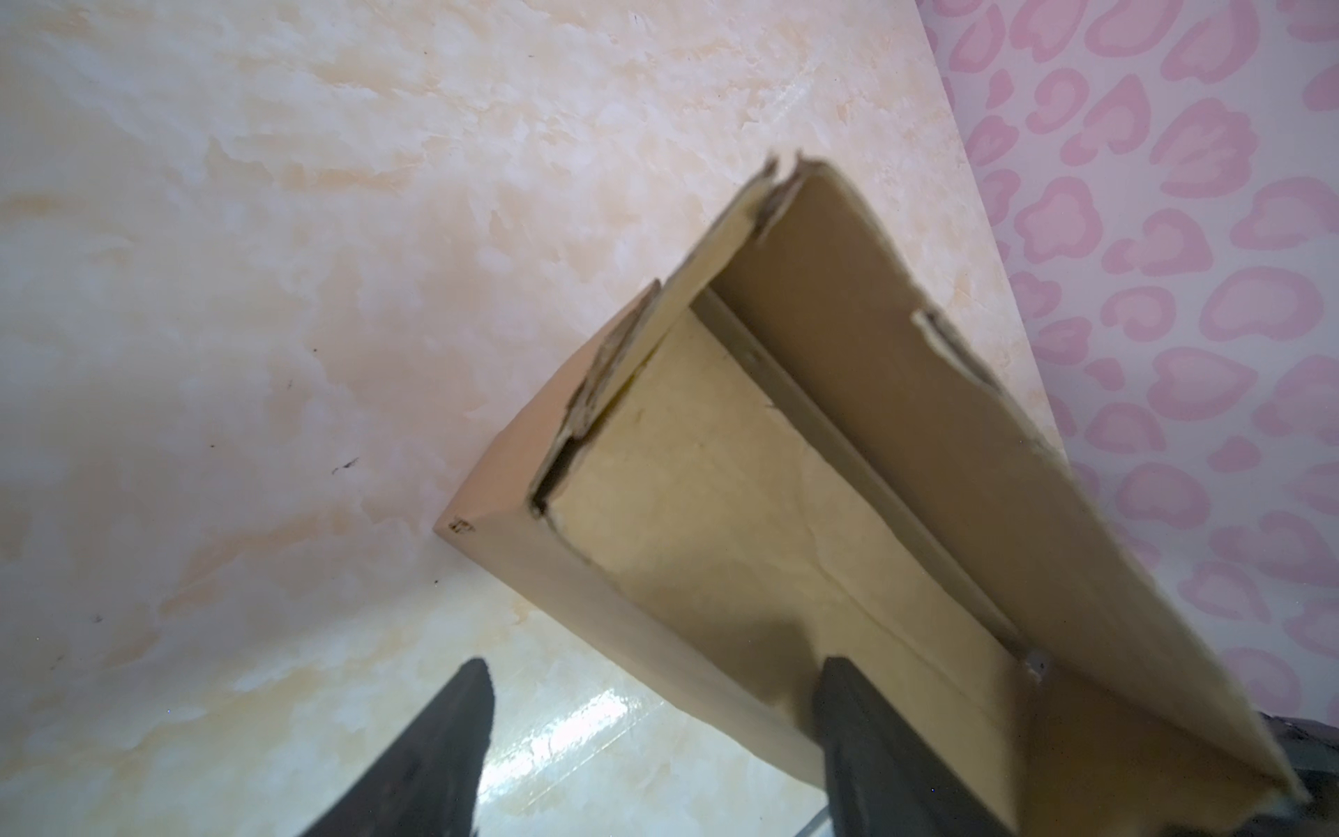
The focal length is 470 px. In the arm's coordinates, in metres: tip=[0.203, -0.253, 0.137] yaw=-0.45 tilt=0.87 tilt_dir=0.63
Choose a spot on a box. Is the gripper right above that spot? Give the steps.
Box: at (681, 530)
Spot straight below the gripper: (495, 620)
Error right in the image ≈ 0.000 m
Error up in the image ≈ 0.029 m
Image right, in the arm's axes = (cos(yaw), sin(yaw)) = (cos(-0.45), sin(-0.45)) = (0.900, -0.435)
Image up, in the arm's axes = (-sin(yaw), cos(yaw)) = (0.435, 0.900)
Move = error right × image right + error up × image up = 0.000 × (0.900, -0.435) + 0.029 × (0.435, 0.900) = (0.013, 0.026) m
Goal = tip + move = (0.203, -0.253) + (0.013, 0.026) = (0.216, -0.227) m
Length of the move = √(0.013² + 0.026²) = 0.029 m
Lined up (within 0.02 m)? 0.029 ≥ 0.02, so no
